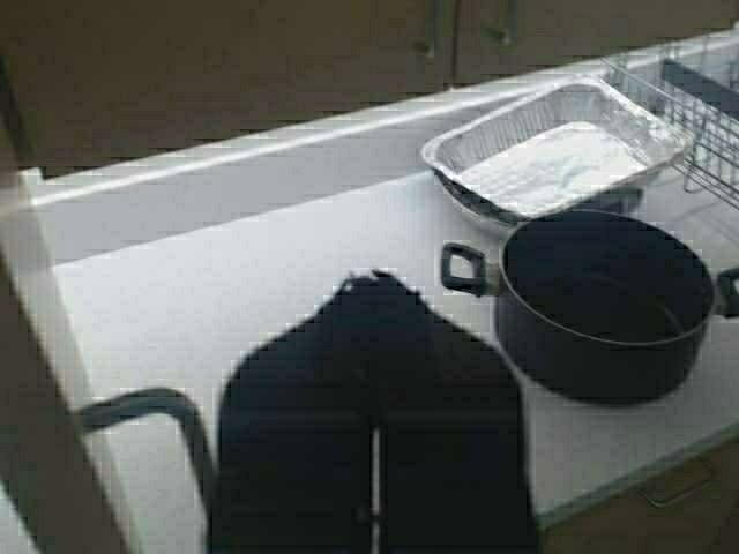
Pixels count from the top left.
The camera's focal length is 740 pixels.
I'd like the distance from the camera to the surface at <450, 239>. I need it in centimetres. Number only.
Answer: 94
